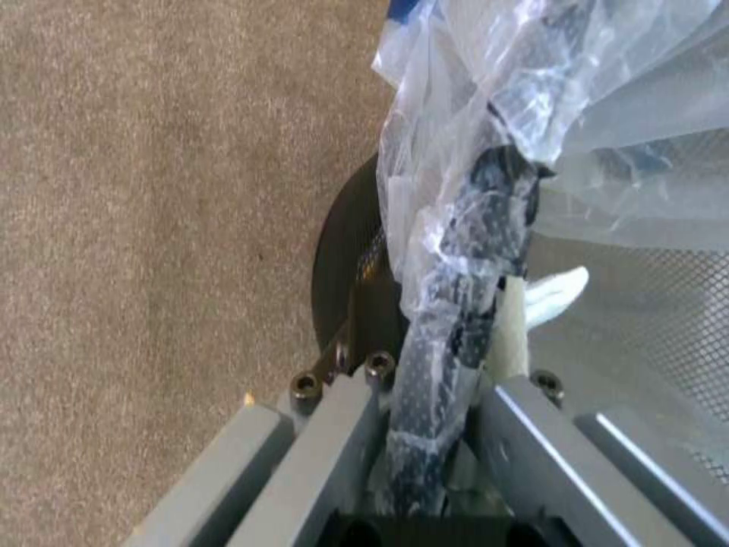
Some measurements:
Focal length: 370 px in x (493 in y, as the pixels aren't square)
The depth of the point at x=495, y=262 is 8.9 centimetres.
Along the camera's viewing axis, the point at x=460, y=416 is 9.2 centimetres out.
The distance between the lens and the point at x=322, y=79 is 36.6 centimetres.
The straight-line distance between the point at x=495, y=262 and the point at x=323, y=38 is 33.6 centimetres.
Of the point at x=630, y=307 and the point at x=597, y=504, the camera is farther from the point at x=630, y=307.
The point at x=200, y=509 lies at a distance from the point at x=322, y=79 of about 35.1 centimetres.
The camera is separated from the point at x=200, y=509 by 6.3 centimetres.
